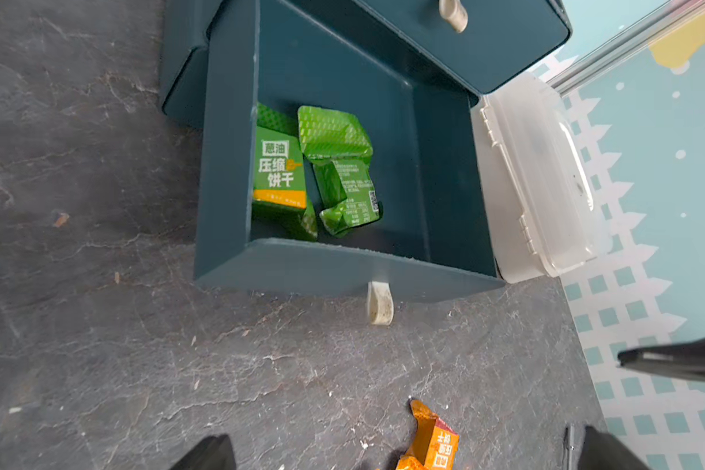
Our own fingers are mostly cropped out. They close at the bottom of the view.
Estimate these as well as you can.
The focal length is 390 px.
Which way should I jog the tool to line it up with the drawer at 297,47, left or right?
Left.
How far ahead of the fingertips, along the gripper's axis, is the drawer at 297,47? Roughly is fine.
9 in.
